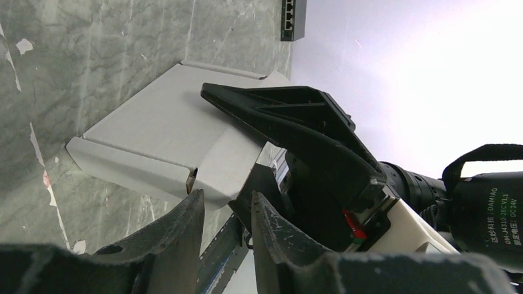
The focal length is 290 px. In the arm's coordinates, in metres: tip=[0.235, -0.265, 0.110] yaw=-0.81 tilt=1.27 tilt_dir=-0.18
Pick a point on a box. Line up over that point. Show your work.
Box: pixel (164, 130)
Spot straight below the gripper: (168, 185)
Offset right in the picture ≈ 0.022 m
Offset up in the picture ≈ 0.026 m
Picture right, in the arm's axes = (cos(yaw), sin(yaw)) = (cos(-0.81), sin(-0.81)) = (0.689, -0.724)
Picture up, in the arm's axes = (-sin(yaw), cos(yaw)) = (0.724, 0.689)
Move = offset right * picture right + offset up * picture up = 0.022 * (0.689, -0.724) + 0.026 * (0.724, 0.689) = (0.034, 0.002) m
New position = tip + move = (0.235, -0.265) + (0.034, 0.002) = (0.269, -0.263) m
Length of the move = sqrt(0.034^2 + 0.002^2) = 0.034 m
Lined up already (within 0.02 m)? 0.034 >= 0.02, so no
